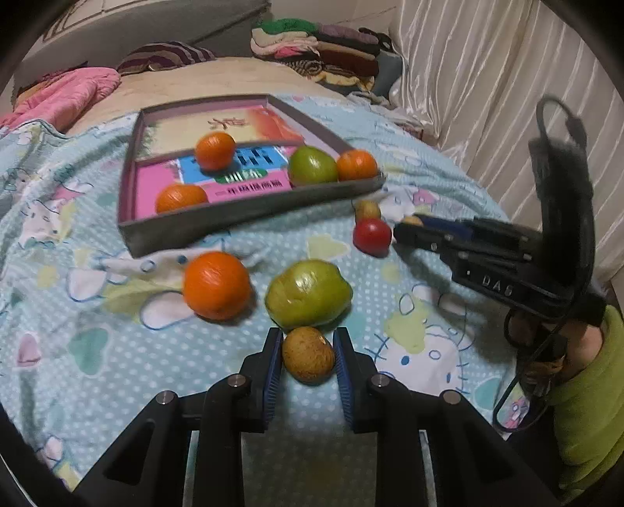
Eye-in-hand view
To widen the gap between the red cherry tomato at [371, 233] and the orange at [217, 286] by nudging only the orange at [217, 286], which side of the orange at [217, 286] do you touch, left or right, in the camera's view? right
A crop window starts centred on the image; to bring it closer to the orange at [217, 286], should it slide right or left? left
